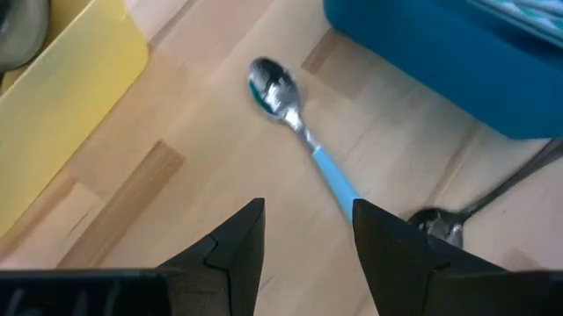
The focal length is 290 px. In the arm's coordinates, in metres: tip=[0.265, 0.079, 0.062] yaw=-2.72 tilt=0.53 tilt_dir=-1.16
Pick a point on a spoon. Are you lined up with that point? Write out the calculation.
Spoon: pixel (274, 90)
Spot straight below the gripper: (299, 211)
Error right in the image: about -0.015 m
Error up in the image: about 0.076 m
Image right, in the arm's axes = (cos(yaw), sin(yaw)) = (cos(-2.72), sin(-2.72)) = (-0.912, -0.409)
Image up, in the arm's axes = (-sin(yaw), cos(yaw)) = (0.409, -0.912)
Move = error right * image right + error up * image up = -0.015 * (-0.912, -0.409) + 0.076 * (0.409, -0.912) = (0.045, -0.063) m
Goal = tip + move = (0.265, 0.079) + (0.045, -0.063) = (0.310, 0.016) m
Distance to move = sqrt(0.045^2 + (-0.063)^2) = 0.077 m
Lined up (within 0.02 m)? 0.077 >= 0.02, so no
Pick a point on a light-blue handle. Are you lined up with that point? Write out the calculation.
Light-blue handle: pixel (340, 187)
Spot straight below the gripper: (299, 211)
Error right in the image: about 0.025 m
Error up in the image: about 0.015 m
Image right, in the arm's axes = (cos(yaw), sin(yaw)) = (cos(-2.72), sin(-2.72)) = (-0.912, -0.409)
Image up, in the arm's axes = (-sin(yaw), cos(yaw)) = (0.409, -0.912)
Move = error right * image right + error up * image up = 0.025 * (-0.912, -0.409) + 0.015 * (0.409, -0.912) = (-0.017, -0.024) m
Goal = tip + move = (0.265, 0.079) + (-0.017, -0.024) = (0.248, 0.055) m
Distance to move = sqrt((-0.017)^2 + (-0.024)^2) = 0.029 m
Lined up (within 0.02 m)? 0.029 >= 0.02, so no
